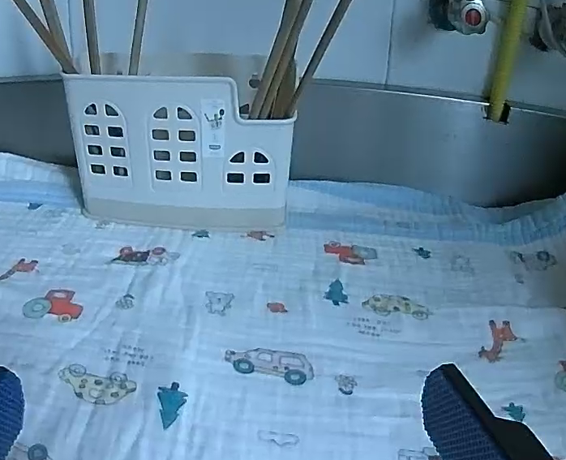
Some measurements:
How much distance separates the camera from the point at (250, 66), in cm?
41.9 centimetres
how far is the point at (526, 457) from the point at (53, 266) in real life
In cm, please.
37.7 centimetres
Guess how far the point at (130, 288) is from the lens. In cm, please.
35.7 centimetres
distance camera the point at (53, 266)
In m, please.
0.373 metres
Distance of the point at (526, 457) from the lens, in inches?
2.9 inches
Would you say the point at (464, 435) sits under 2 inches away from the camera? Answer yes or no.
no
